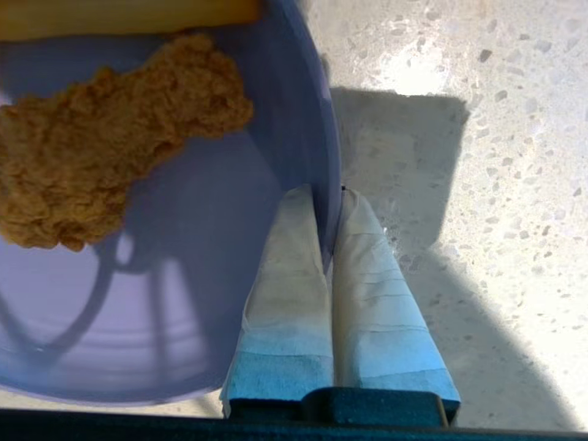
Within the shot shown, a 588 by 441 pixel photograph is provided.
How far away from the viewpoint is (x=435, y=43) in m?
0.109

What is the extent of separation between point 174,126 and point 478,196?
3.86 inches

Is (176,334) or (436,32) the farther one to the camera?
(176,334)

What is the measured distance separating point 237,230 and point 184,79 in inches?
2.23

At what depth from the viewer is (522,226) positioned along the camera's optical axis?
0.433 ft

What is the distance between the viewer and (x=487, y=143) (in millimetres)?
120

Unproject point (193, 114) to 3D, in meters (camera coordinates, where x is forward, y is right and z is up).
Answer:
(0.117, -0.030, 0.032)

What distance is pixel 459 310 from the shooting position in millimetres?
152

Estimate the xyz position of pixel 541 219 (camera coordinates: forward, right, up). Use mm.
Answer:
(130, 81, 0)

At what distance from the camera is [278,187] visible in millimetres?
135

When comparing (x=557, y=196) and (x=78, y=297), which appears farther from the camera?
(x=78, y=297)

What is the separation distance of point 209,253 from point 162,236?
0.020 meters

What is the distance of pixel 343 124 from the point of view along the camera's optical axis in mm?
125

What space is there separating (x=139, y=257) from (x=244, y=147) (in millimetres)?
66

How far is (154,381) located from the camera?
0.543ft

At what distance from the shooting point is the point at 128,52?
0.393 ft

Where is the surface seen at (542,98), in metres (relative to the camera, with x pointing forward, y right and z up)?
(0.113, 0.070, 0.035)

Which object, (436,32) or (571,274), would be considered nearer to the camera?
(436,32)

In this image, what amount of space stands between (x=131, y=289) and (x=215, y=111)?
0.298 feet

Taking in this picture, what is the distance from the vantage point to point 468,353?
164 mm
